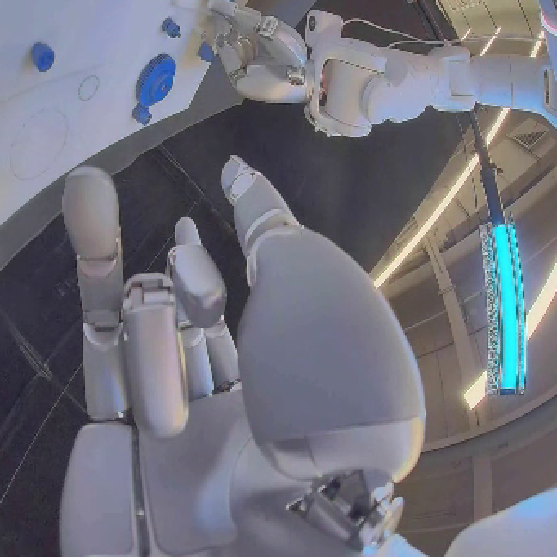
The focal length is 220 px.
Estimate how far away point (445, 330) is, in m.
2.072
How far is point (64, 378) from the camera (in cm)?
48.9
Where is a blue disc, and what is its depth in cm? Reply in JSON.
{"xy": [155, 79], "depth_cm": 21.6}
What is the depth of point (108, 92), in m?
0.179
